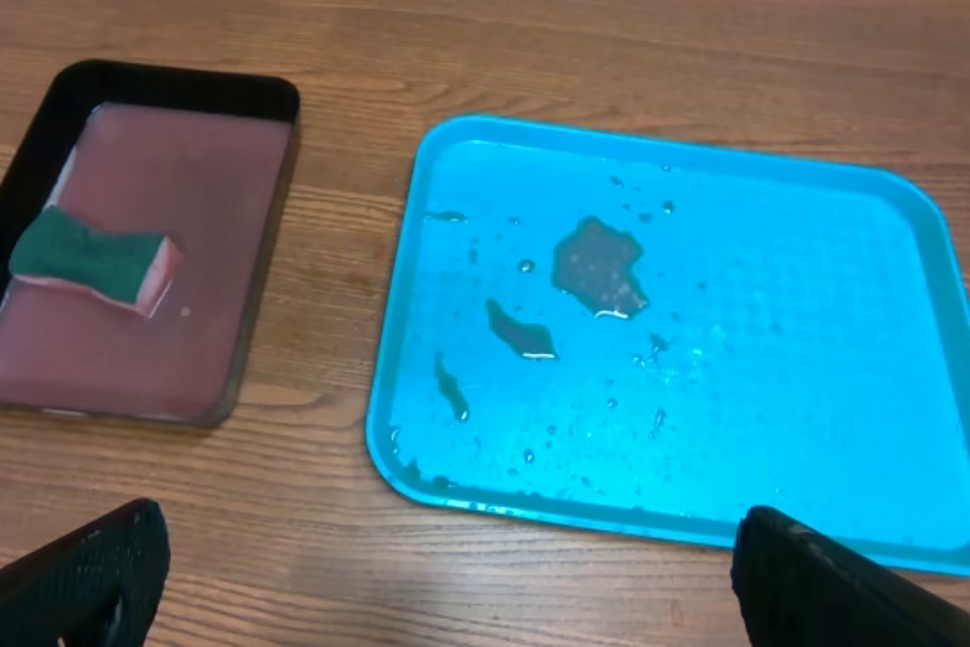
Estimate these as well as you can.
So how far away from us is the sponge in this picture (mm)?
378 mm
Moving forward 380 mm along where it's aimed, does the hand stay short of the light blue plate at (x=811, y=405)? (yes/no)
No
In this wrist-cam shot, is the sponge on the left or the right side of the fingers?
Left
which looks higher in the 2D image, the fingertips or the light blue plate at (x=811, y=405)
The light blue plate at (x=811, y=405)
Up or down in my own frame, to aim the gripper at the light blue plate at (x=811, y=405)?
Down
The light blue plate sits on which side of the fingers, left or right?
Right
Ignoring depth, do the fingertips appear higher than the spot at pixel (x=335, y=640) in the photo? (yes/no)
Yes
